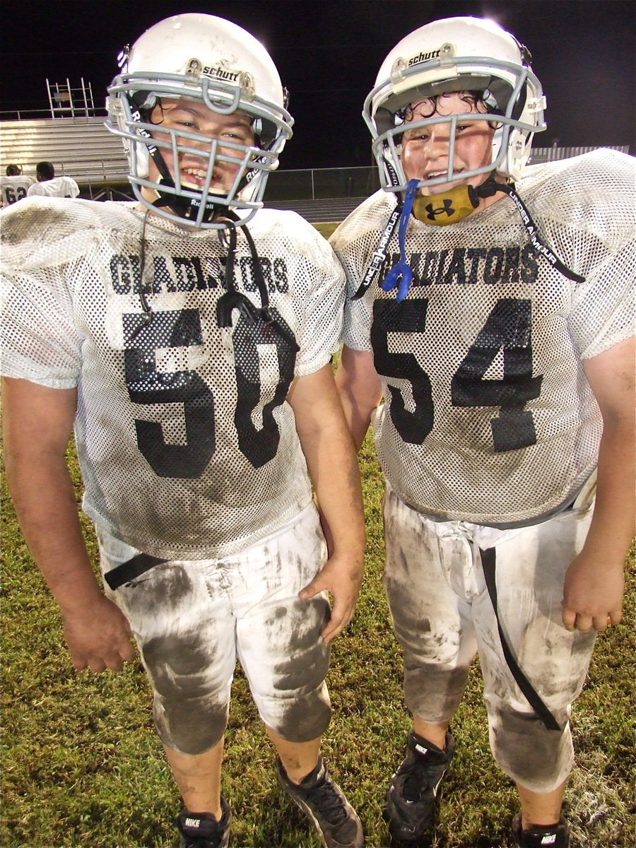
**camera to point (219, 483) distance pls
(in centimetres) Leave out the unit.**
119.2

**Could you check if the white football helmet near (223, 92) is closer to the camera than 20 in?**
No

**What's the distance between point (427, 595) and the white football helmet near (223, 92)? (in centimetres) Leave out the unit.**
81.5

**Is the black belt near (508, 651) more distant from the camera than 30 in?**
Yes

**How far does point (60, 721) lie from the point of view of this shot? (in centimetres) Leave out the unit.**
168.9

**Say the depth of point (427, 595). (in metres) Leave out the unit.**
1.344

